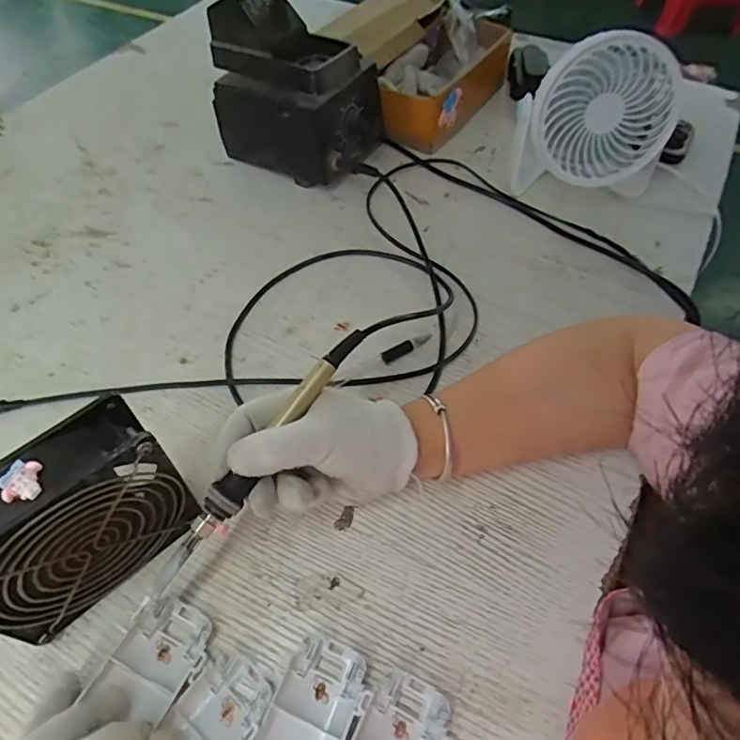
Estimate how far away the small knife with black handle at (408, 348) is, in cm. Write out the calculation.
Endpoints: (381, 360), (430, 334)
Physical size ≈ 4.7 cm
Size in the image = √((430 - 381)² + (360 - 334)²) = 55 px
Focal length ≈ 540 px
Distance from the camera = focal length × physical size / size in the image = 540 × 4.7 / 55 = 46.1 cm
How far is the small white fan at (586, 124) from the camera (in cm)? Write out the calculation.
Endpoints: (518, 113), (679, 113)
Physical size ≈ 15.6 cm
Size in the image = 679 - 518 = 161 px
Distance from the camera = focal length × physical size / size in the image = 540 × 15.6 / 161 = 52.3 cm
